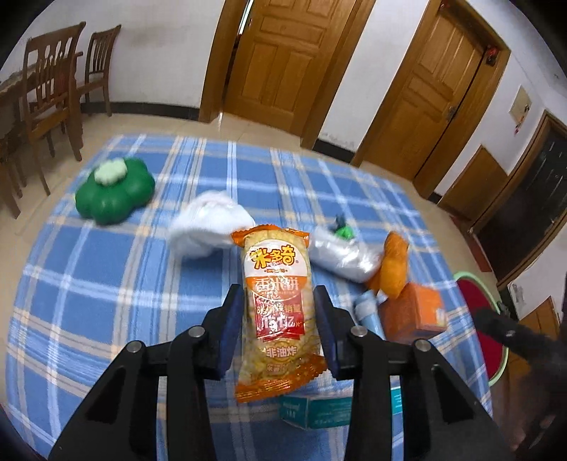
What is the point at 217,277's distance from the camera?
6.80 inches

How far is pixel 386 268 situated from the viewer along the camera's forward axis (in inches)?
6.48

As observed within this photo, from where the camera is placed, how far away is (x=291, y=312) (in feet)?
0.345

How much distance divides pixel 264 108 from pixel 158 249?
75.13 inches

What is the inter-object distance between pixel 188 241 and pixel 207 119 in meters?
1.790

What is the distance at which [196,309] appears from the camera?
150mm

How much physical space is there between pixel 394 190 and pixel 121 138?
1.689 ft

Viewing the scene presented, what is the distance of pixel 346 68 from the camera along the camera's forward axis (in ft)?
3.822

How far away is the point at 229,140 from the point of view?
57.59 inches

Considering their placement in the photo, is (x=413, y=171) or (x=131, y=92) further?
(x=413, y=171)

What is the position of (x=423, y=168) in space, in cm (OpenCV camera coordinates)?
(153.1, -70.8, 189.8)

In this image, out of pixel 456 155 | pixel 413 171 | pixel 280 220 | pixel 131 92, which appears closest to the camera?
pixel 280 220

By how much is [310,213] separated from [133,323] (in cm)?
21.9

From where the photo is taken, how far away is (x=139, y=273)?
15.1 centimetres

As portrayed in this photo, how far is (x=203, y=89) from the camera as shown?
1.350 m

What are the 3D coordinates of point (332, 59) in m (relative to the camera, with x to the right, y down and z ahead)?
(0.393, -1.344, 1.234)

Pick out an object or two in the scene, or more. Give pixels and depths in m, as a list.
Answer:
- orange-and-yellow rice-cracker packet [276,309]: 0.105 m
- blue plaid tablecloth [106,270]: 0.140 m

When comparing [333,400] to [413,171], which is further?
[413,171]
